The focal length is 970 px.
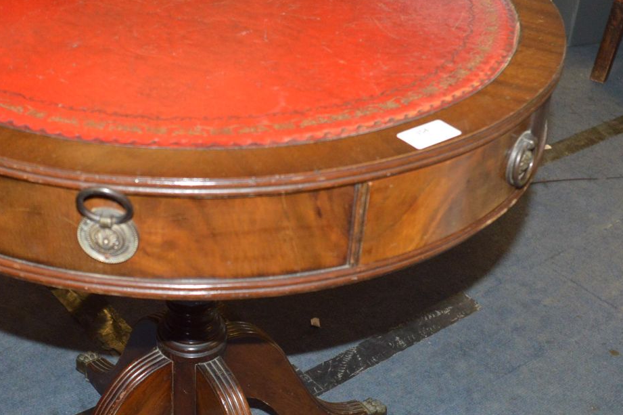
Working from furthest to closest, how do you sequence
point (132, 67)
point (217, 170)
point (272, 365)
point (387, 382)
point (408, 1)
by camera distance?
1. point (387, 382)
2. point (272, 365)
3. point (408, 1)
4. point (132, 67)
5. point (217, 170)

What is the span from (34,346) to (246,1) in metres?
0.99

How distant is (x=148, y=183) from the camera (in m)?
0.94

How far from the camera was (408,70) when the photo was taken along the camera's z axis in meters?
1.17

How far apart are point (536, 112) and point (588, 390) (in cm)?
96

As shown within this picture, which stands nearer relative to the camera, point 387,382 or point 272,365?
point 272,365

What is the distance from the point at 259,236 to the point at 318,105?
0.55 feet

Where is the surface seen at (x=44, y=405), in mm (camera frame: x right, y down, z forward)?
(-517, 382, 1836)

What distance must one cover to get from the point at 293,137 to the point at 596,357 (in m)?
1.29

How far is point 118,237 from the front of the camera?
0.98m

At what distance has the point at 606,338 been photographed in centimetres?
214

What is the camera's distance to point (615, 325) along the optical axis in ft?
7.15

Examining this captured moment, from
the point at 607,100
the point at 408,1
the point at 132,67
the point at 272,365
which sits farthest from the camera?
the point at 607,100

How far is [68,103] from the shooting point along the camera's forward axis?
1.04 meters

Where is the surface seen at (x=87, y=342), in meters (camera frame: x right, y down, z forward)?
(-0.47, 0.28, 2.00)

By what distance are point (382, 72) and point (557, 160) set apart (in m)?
1.75

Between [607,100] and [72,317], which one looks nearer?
[72,317]

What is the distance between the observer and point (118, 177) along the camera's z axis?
937 mm

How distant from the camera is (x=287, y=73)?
114 cm

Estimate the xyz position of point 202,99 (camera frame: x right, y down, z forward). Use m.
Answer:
(-0.12, -0.12, 1.07)

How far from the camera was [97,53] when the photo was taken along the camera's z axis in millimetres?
1156

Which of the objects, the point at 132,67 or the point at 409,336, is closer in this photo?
the point at 132,67

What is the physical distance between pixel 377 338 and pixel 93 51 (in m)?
1.12
